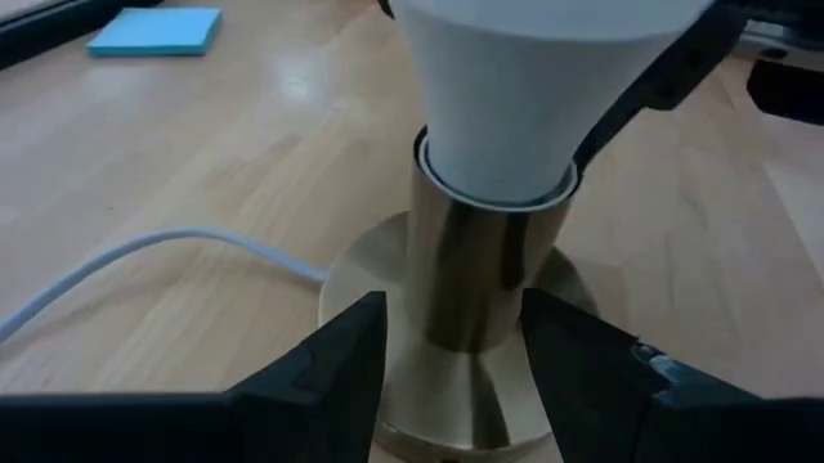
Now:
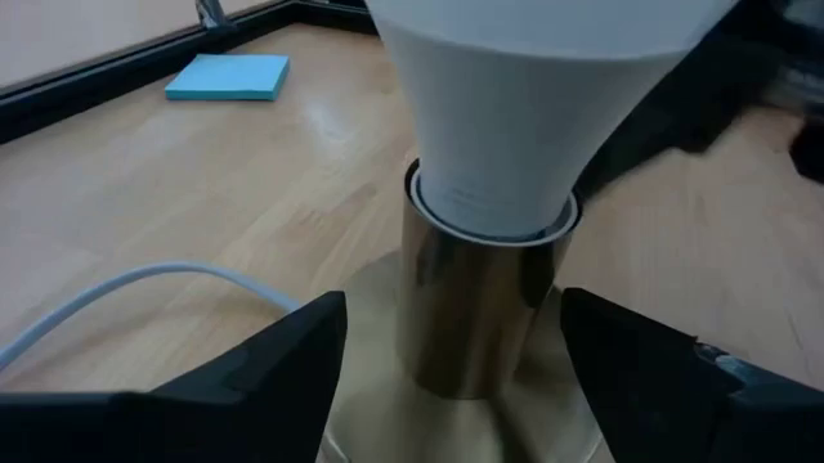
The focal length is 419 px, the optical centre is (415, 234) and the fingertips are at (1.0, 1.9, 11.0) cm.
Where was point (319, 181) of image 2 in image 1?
[245, 133]
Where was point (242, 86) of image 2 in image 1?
[170, 41]
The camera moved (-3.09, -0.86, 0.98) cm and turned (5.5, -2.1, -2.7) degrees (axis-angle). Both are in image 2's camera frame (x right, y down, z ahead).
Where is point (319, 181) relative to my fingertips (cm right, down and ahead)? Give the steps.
In image 1: (245, 133)
Lens distortion: small
Without the rotation = (245, 133) rotated by (-5.5, 2.1, 2.7) degrees = (269, 169)
Shift in x = 269 - 319 = -50 px
Pixels from centre = 269 - 415 = -146 px
Depth = (focal length * move right - pixels from centre * move ahead) / shift = (419 * (-3.09) - (-146) * 0.98) / (-50) = (-1294.71 - (-143.08)) / (-50) = -1151.63 / (-50) = 23.0 cm
Right of the camera = (x - centre x) * depth / focal length = (319 - 415) * 23.0 / 419 = -5.3 cm
Down from the camera = (y - centre y) * depth / focal length = (181 - 234) * 23.0 / 419 = -2.9 cm
From the fingertips = (right, down, depth) - fingertips = (-5.3, -2.9, 23.0) - (1.0, 1.9, 11.0) = (-6.3, -4.8, 12.0) cm
If I closed now, would that point be between the fingertips? no
